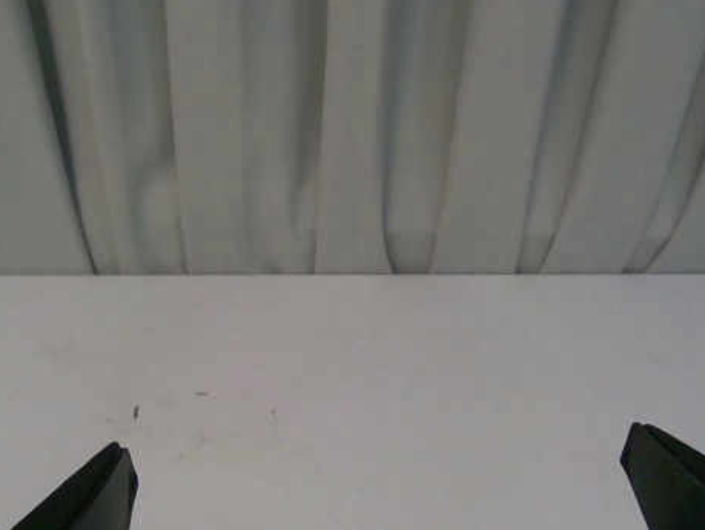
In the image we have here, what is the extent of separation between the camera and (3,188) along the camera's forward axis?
586mm

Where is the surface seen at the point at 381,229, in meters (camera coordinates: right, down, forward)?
(0.030, -0.036, 0.651)

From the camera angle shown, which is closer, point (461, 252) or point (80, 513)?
point (80, 513)

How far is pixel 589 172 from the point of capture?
628 millimetres

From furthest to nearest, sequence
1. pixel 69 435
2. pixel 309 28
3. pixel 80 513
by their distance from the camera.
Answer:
pixel 309 28, pixel 69 435, pixel 80 513

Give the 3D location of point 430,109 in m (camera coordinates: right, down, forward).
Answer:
(0.074, -0.148, 0.608)

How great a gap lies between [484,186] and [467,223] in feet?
0.141

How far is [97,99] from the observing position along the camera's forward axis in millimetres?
548

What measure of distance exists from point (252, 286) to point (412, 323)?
7.13 inches

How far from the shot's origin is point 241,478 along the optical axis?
43.2 centimetres

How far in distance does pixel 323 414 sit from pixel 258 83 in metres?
0.299

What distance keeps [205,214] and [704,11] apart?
1.566 ft

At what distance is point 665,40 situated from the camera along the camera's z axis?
0.565 metres

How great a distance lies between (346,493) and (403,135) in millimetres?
349

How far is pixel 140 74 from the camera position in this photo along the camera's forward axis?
56.5 cm

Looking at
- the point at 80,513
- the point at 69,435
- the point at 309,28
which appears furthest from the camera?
the point at 309,28

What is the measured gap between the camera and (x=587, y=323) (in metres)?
0.628

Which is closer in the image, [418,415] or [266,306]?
[418,415]

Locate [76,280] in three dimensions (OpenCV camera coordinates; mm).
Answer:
(-305, 17, 653)

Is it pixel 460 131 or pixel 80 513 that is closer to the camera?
pixel 80 513

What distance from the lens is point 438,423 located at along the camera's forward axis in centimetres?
49.7

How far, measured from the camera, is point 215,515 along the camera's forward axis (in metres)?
0.401

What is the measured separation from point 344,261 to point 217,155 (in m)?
0.176
